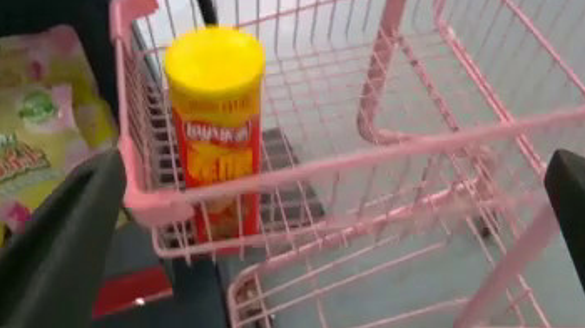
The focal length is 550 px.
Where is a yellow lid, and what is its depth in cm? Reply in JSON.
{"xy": [216, 56], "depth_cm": 37.0}
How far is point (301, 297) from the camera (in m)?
1.12
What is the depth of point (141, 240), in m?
0.65
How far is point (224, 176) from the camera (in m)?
0.42
